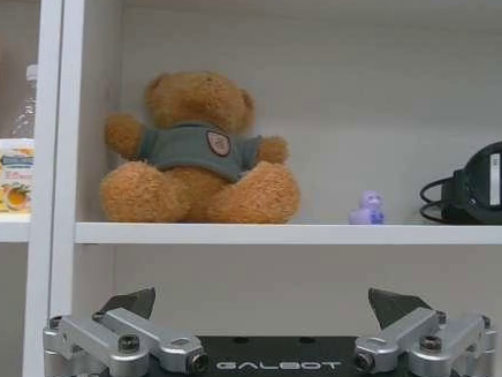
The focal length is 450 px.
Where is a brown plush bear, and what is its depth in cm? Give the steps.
Pixel: (183, 173)
Edges: (109, 146), (286, 148)
Size in pixels = sqrt((286 - 109)**2 + (148 - 146)**2) = 177 px
True size ~ 21.6 cm
Depth = focal length * true size / size in pixels = 450 * 21.6 / 177 = 54.9 cm
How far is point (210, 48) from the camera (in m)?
0.67
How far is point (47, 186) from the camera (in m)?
0.39
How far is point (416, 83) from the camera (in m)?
0.70
